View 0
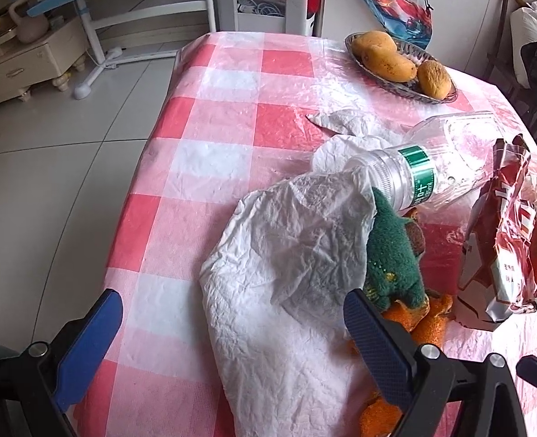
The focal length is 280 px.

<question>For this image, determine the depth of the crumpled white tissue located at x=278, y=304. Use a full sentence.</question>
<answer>The crumpled white tissue located at x=278, y=304 appears at a camera distance of 14.1 cm.</answer>
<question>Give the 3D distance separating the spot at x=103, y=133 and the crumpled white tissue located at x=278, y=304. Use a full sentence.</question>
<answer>The estimated distance from the crumpled white tissue located at x=278, y=304 to the spot at x=103, y=133 is 94.7 cm.</answer>
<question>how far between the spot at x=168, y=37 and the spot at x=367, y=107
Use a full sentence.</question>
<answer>The straight-line distance between the spot at x=168, y=37 and the spot at x=367, y=107 is 132.8 cm.</answer>
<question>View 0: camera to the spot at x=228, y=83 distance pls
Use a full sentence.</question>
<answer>Looking through the camera, the spot at x=228, y=83 is about 24.7 cm away.</answer>
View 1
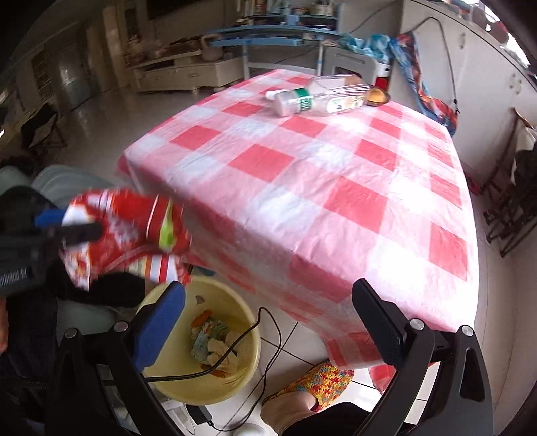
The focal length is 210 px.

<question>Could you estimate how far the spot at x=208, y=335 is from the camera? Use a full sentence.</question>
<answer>Along the camera's viewing axis, the spot at x=208, y=335 is 43.8 cm out.</answer>
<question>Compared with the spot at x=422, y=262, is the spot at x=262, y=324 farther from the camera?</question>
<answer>yes</answer>
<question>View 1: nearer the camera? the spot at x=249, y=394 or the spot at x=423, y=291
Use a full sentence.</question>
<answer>Looking at the spot at x=249, y=394 and the spot at x=423, y=291, what sits nearer the lens is the spot at x=423, y=291.</answer>
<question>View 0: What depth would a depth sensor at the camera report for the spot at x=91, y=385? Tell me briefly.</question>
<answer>The spot at x=91, y=385 sits 10.9 cm from the camera.</answer>
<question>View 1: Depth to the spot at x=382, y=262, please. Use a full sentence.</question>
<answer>The spot at x=382, y=262 lies at roughly 14.7 cm from the camera.</answer>
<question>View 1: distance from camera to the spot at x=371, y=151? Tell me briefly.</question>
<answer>The depth of the spot at x=371, y=151 is 24.2 cm.</answer>
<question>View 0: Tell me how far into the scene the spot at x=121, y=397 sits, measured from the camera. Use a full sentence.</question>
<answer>In camera coordinates, the spot at x=121, y=397 has a depth of 10.9 cm.</answer>
